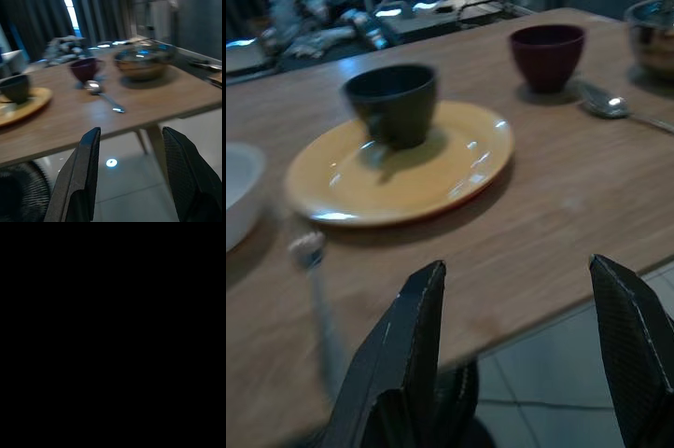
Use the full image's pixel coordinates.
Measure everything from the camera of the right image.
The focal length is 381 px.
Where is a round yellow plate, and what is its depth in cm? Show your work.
Pixel: (398, 162)
Endpoints: (285, 191), (514, 142)
Apparent size = √((514 - 285)² + (191 - 142)²) = 234 px
True size ≈ 20.2 cm
Depth = focal length · true size / apparent size = 381 · 20.2 / 234 = 32.9 cm
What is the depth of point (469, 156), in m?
0.35
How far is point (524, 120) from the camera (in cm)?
41.0
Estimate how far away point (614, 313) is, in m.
0.09
